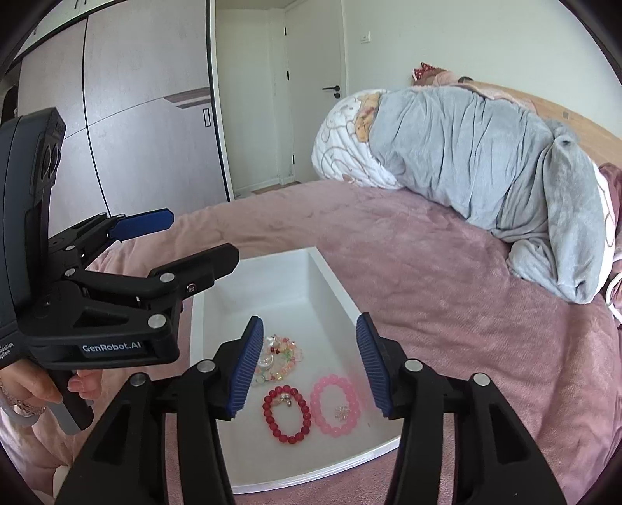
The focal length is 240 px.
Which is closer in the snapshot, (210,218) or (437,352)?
(437,352)

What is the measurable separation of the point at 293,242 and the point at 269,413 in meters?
0.36

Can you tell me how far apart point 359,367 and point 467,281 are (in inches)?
12.38

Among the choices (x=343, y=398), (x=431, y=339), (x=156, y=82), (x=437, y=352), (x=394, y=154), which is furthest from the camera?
(x=156, y=82)

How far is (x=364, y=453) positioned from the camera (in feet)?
0.41

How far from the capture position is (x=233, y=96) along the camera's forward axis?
1.78 m

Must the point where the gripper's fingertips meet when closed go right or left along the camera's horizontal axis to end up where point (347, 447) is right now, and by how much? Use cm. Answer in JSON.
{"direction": "right", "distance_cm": 3.9}

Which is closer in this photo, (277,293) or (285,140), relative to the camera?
(277,293)

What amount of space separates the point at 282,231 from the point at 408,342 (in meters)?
0.37

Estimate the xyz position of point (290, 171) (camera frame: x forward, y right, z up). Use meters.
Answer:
(2.551, -0.229, 0.978)

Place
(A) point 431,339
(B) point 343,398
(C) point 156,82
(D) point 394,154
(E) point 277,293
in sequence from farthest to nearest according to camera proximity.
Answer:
(C) point 156,82
(D) point 394,154
(E) point 277,293
(A) point 431,339
(B) point 343,398

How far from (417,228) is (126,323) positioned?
0.63 metres

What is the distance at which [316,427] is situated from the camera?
0.22m

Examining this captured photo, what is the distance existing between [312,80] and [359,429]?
2302 millimetres

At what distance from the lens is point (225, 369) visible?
76 millimetres

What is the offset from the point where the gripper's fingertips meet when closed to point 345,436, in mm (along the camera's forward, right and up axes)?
(82, 37, -162)

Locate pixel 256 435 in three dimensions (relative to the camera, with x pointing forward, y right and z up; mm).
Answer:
(212, -62, -202)

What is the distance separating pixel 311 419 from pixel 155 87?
182.0 centimetres

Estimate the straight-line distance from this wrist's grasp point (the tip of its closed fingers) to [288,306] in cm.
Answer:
27.2

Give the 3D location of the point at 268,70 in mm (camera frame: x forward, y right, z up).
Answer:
(1819, -426, 1874)

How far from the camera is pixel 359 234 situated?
550 mm

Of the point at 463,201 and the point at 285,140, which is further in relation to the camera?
the point at 285,140

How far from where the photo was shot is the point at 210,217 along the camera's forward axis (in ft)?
1.91

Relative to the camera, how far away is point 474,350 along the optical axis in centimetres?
26.6

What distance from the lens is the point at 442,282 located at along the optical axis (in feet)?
1.34

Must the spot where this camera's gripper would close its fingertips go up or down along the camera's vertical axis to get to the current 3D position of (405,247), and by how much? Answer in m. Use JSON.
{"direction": "up", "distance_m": 0.062}

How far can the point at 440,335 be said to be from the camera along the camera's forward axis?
0.30m
